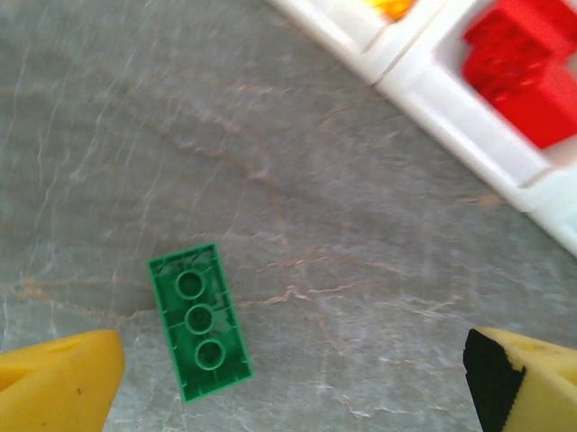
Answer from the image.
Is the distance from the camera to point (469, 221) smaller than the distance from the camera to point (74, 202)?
No
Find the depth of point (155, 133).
Approximately 7.4 in
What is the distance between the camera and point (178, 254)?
Approximately 6.3 in
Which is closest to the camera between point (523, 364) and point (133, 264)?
Point (523, 364)
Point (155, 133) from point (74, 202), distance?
Approximately 2.1 in
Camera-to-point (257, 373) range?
Approximately 7.1 in
